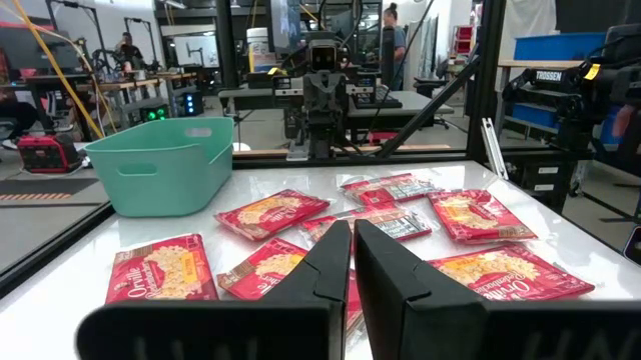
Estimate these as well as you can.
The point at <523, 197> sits 54.8 cm from the camera.
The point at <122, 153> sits 46.8 cm from the camera.
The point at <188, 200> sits 51.7 cm from the camera.
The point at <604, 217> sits 210.0 cm from the camera.
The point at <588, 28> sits 286.1 cm from the camera.
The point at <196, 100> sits 533.7 cm from the camera.
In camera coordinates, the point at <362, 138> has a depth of 100.6 cm.
